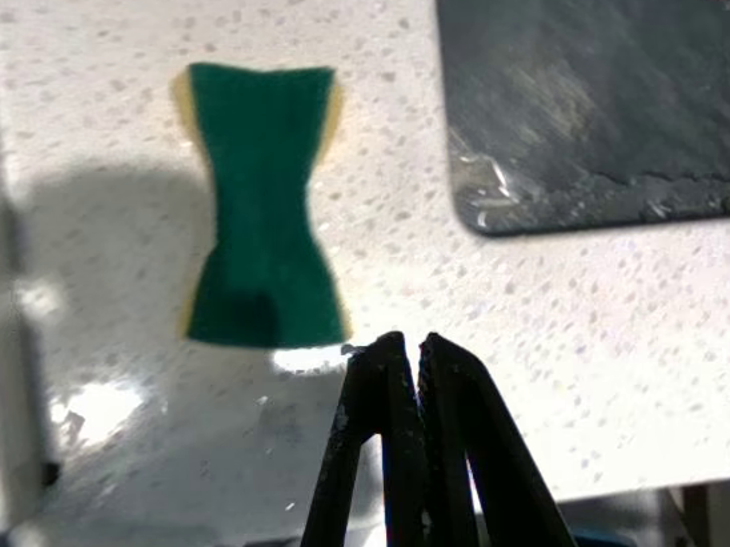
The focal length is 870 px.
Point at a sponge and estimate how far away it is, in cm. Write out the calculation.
Position in the image: (259, 113)
Endpoints: (256, 70), (265, 348)
Size in the image = √((265 - 256)² + (348 - 70)²) = 278 px
Physical size ≈ 9.8 cm
Depth = focal length × physical size / size in the image = 870 × 9.8 / 278 = 30.7 cm
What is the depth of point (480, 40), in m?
0.529
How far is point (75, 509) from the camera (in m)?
0.304
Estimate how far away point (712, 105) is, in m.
0.556
